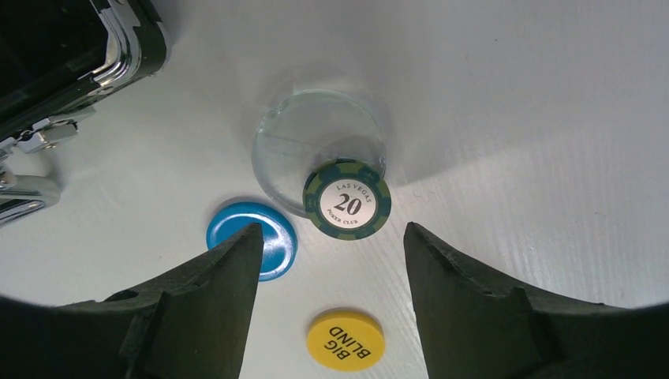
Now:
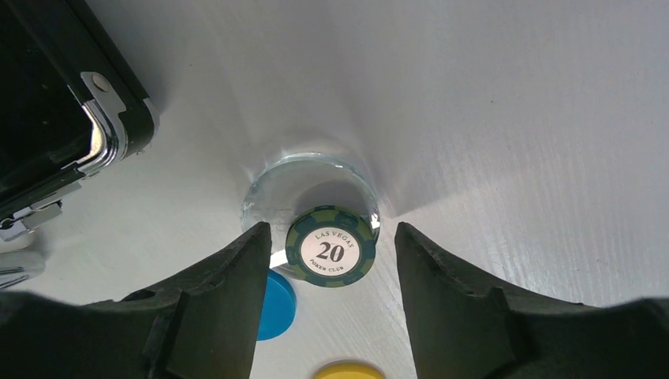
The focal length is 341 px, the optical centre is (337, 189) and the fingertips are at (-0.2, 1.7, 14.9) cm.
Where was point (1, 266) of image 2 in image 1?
[20, 187]
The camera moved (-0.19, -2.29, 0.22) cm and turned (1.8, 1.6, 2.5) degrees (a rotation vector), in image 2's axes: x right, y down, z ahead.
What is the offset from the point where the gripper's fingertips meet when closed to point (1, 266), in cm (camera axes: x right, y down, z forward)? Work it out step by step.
In image 1: (20, 187)
Lens distortion: small
With the camera's turn undone = (20, 187) rotated by (-1.8, -1.6, -2.5) degrees = (2, 212)
Disparity in y = 212 − 266 = -54 px
Pixels from centre = 212 − 189 = 23 px
Depth = (focal length × move down − pixels from centre × move ahead) ÷ disparity = (341 × (-2.29) − 23 × 0.22) ÷ (-54) = (-780.89 − 5.06) ÷ (-54) = -785.95 ÷ (-54) = 14.6 cm
Right of the camera = (x − centre x) × depth ÷ focal length = (1 − 337) × 14.6 ÷ 341 = -14.4 cm
Down from the camera = (y − centre y) × depth ÷ focal length = (266 − 189) × 14.6 ÷ 341 = 3.3 cm
Offset = (right, down, depth) − fingertips = (-14.4, 3.3, 14.6) − (-0.2, 1.7, 14.9) = (-14.2, 1.6, -0.3) cm
Between the fingers? no
